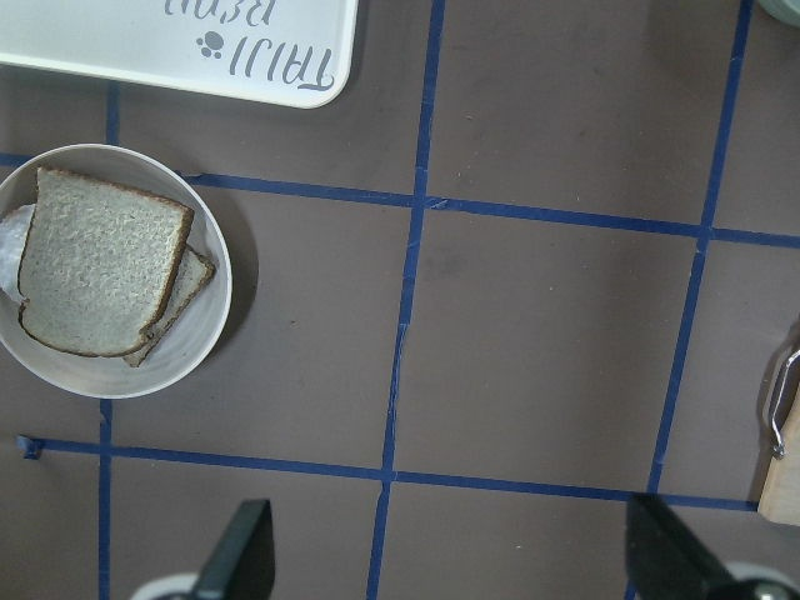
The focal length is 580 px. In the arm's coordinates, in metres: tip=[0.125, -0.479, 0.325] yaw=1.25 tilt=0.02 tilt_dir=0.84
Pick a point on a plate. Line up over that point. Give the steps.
Plate: at (98, 378)
Where the gripper would land: (410, 322)
Offset right in the picture ≈ -0.257 m
Offset up in the picture ≈ -0.036 m
Picture right, in the arm's axes = (cos(yaw), sin(yaw)) = (cos(1.25), sin(1.25)) = (0.315, 0.949)
Picture up, in the arm's axes = (-sin(yaw), cos(yaw)) = (-0.949, 0.315)
Move = offset right × picture right + offset up × picture up = -0.257 × (0.315, 0.949) + (-0.036) × (-0.949, 0.315) = (-0.047, -0.255) m
New position = tip + move = (0.125, -0.479) + (-0.047, -0.255) = (0.078, -0.734) m
Length of the move = √((-0.047)² + (-0.255)²) = 0.259 m
Lined up before the move (within 0.02 m)? 0.259 ≥ 0.02, so no
